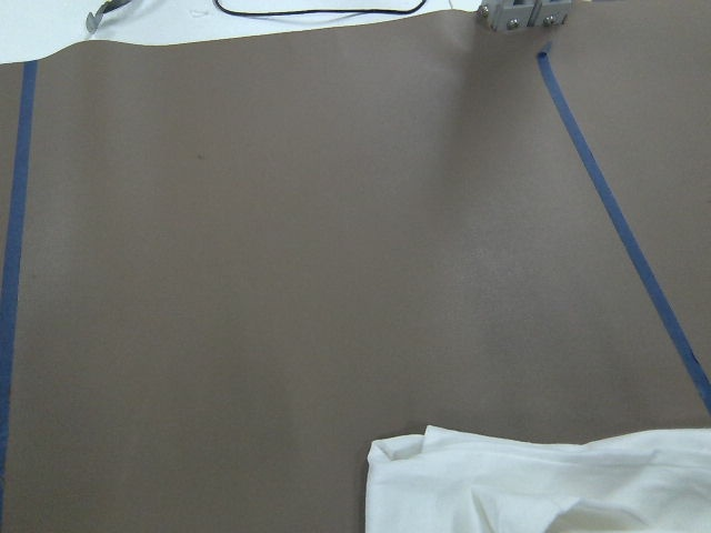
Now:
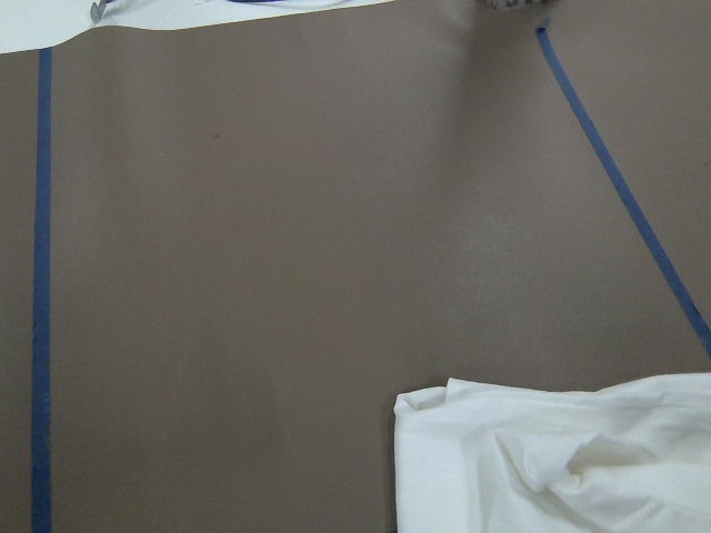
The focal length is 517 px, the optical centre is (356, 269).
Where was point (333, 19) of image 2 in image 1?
[328, 38]
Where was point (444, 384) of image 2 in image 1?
[423, 432]
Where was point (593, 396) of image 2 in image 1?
[580, 453]
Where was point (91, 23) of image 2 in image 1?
[87, 34]
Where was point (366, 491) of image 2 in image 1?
out of view
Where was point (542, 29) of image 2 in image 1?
[543, 54]
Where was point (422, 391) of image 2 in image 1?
[399, 438]
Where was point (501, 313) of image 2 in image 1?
[486, 356]
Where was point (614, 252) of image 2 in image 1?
[610, 294]
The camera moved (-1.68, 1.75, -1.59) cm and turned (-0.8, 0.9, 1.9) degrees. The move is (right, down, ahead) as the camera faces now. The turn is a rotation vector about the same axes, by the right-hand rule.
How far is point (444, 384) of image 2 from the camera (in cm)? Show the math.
Match in image 1: (423, 432)
Lens distortion: small
Without the rotation = (423, 432) rotated by (0.8, -0.9, -1.9) degrees = (420, 422)
Disparity in y = 422 - 384 = 38 px
Pixels from centre = 422 - 269 = 153 px
Depth = (focal length * move down - pixels from centre * move ahead) / disparity = (517 * 1.75 - 153 * (-1.59)) / 38 = (904.75 - (-243.27)) / 38 = 1148.02 / 38 = 30.2 cm
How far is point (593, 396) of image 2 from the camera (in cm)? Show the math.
Match in image 1: (580, 453)
Lens distortion: small
Without the rotation = (580, 453) rotated by (0.8, -0.9, -1.9) degrees = (575, 436)
Disparity in y = 436 - 396 = 40 px
Pixels from centre = 436 - 269 = 167 px
Depth = (focal length * move down - pixels from centre * move ahead) / disparity = (517 * 1.75 - 167 * (-1.59)) / 40 = (904.75 - (-265.53)) / 40 = 1170.28 / 40 = 29.3 cm
